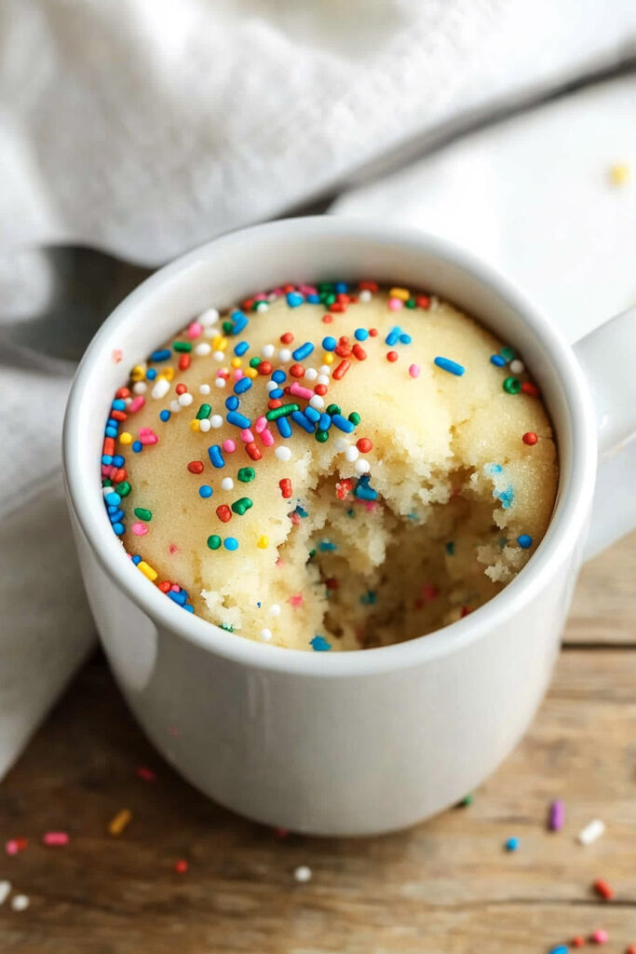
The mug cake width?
0.077 metres.

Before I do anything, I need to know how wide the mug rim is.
0.084 metres.

